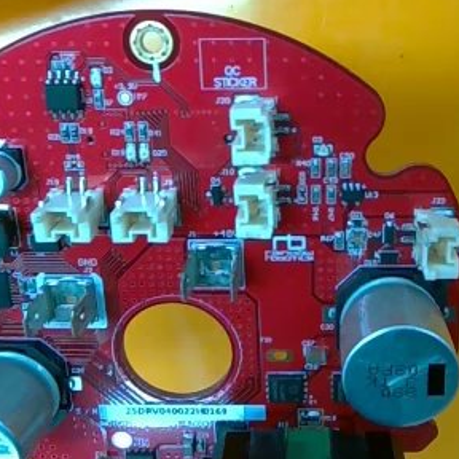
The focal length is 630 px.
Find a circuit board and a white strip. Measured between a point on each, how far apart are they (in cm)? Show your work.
Circuit board: at (254, 182), depth ≈ 9.6 cm
White strip: at (147, 416), depth ≈ 11.0 cm
Offset across the image ≈ 4.7 cm
Depth offset = 11.0 - 9.6 = 1.4 cm
Straight-line distance = √(offset across the image² + depth offset²) = √(4.7² + 1.4²) = 4.9 cm
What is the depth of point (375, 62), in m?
0.144
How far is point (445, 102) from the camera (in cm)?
14.6
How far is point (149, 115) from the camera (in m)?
0.097
